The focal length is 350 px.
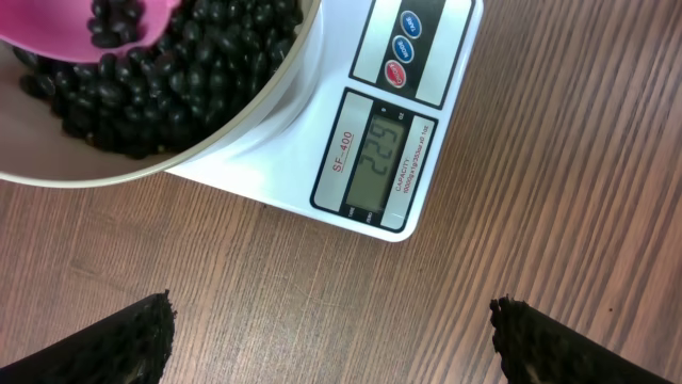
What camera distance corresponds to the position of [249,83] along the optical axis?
0.157 m

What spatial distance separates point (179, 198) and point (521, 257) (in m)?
0.211

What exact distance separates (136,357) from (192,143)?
10.2cm

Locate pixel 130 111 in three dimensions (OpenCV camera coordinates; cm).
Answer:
(-9.6, -3.7, 15.6)

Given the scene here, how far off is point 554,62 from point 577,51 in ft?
0.049

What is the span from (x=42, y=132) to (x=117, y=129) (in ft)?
0.089

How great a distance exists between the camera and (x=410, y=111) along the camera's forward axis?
0.191 m

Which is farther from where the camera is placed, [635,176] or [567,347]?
[635,176]

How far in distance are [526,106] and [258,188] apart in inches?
6.52

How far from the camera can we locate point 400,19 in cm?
18.8

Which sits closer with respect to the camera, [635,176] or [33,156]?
[33,156]

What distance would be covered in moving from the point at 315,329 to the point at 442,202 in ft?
0.357

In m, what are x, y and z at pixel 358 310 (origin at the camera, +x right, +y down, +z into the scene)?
(0.010, 0.071, 0.210)

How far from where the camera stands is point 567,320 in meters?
0.208

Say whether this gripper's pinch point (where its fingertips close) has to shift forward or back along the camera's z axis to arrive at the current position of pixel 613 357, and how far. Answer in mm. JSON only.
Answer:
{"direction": "back", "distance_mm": 30}

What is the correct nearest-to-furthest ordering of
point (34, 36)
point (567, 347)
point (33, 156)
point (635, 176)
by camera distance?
point (567, 347)
point (33, 156)
point (34, 36)
point (635, 176)

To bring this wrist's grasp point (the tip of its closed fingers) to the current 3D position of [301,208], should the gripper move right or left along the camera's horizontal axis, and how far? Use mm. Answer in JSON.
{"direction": "left", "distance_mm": 21}

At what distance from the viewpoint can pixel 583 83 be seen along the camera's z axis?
0.206 m

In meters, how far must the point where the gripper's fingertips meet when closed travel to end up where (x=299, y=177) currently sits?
0.104

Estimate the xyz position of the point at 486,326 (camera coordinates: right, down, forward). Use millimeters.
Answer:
(88, 81, 209)

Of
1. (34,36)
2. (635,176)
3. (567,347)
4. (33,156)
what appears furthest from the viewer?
(635,176)

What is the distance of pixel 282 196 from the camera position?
0.187 m

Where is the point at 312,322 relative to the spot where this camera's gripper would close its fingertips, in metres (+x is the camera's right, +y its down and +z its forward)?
(-0.017, 0.045, 0.115)

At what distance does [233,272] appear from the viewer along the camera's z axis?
0.692ft

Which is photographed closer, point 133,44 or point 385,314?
point 133,44

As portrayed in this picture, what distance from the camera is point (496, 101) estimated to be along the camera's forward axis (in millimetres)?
207

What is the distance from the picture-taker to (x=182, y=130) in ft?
0.514
